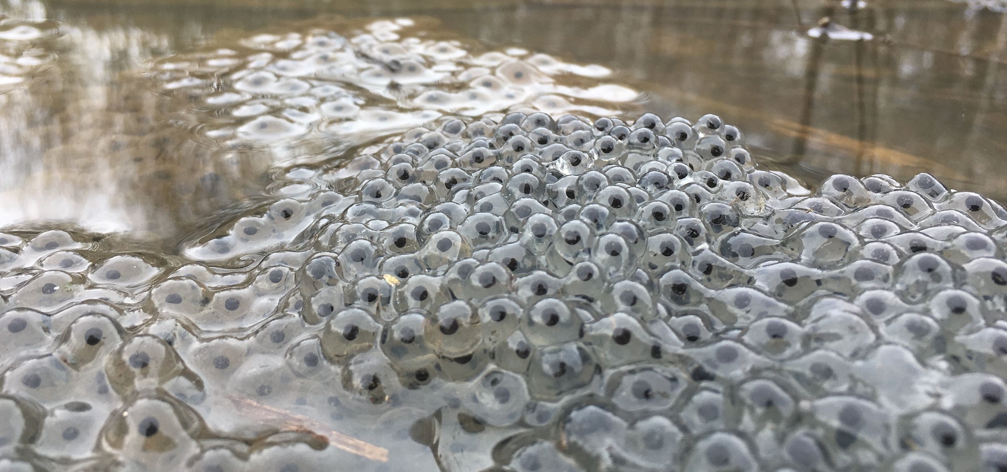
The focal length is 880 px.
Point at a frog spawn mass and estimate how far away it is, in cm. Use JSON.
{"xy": [366, 83], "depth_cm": 18.7}
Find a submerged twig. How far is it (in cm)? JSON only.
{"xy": [310, 427], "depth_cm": 9.9}
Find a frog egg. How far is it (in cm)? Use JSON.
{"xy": [153, 432], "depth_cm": 9.3}
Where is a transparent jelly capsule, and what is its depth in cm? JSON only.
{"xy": [645, 388], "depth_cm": 9.4}
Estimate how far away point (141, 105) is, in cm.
17.2
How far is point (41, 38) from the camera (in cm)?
19.7
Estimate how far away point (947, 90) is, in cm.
17.6
